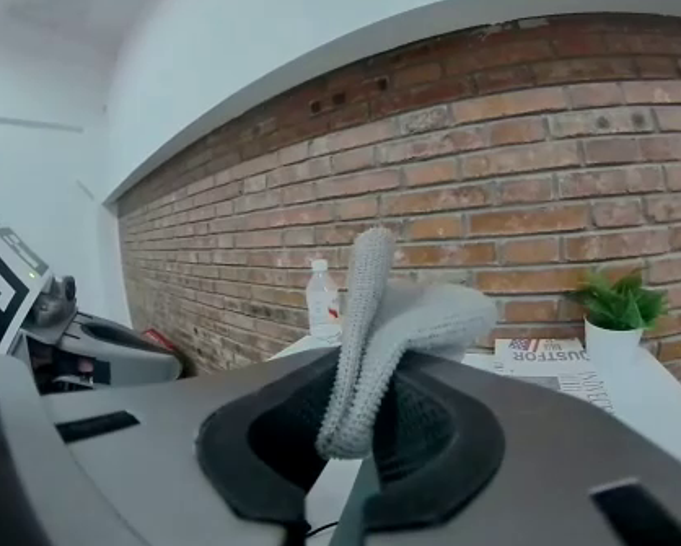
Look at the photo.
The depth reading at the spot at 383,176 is 52 cm.
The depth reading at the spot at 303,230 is 66 cm.
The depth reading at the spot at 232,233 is 84 cm.
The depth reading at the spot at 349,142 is 54 cm.
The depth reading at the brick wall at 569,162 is 32 cm.
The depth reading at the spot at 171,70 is 66 cm.
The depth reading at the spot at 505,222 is 41 cm.
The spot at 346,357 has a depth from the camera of 9 cm.
